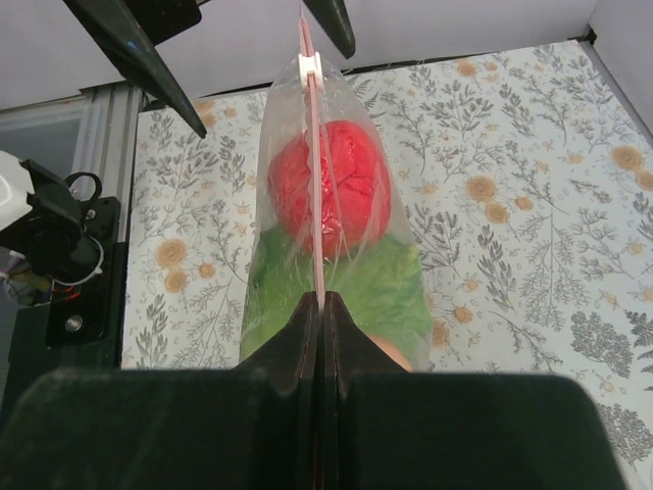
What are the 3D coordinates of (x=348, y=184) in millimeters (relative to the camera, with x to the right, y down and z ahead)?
(10, -31, 191)

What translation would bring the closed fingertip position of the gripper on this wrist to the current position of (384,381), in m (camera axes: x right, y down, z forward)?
(0.006, -0.008, -0.115)

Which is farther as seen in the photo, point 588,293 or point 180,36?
point 180,36

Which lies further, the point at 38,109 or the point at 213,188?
the point at 38,109

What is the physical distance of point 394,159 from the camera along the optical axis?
54.6cm

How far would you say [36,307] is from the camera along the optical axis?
0.48 meters

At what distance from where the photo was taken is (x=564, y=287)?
451 mm

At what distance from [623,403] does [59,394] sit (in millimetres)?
501

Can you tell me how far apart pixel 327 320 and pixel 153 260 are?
1.458 feet

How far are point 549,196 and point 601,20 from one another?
0.35 m

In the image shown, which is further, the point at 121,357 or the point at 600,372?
the point at 121,357

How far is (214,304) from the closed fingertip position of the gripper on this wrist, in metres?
0.35

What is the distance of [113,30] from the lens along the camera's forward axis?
184 millimetres

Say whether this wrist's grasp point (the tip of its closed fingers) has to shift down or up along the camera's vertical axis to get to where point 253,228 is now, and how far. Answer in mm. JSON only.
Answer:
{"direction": "up", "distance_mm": 46}

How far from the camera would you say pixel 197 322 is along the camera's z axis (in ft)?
1.51

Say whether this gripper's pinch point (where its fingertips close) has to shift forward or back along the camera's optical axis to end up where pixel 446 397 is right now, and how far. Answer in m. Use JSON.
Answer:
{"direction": "back", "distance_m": 0.116}

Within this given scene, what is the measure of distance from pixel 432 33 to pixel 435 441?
73.4 centimetres

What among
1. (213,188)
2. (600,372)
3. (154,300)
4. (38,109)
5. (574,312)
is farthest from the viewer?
(38,109)

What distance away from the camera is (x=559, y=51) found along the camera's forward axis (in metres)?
0.62

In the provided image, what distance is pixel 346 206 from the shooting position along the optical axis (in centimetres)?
18.6

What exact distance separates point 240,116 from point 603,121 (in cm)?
52.0

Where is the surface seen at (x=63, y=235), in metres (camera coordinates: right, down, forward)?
(-0.268, -0.014, 0.404)

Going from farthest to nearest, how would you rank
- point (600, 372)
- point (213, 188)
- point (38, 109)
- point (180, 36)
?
1. point (38, 109)
2. point (180, 36)
3. point (213, 188)
4. point (600, 372)

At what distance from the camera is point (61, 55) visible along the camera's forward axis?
585 mm

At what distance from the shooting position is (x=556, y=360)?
1.365 feet

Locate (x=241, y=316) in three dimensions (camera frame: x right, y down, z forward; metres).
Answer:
(-0.098, 0.077, 0.459)

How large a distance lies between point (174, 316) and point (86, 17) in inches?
13.40
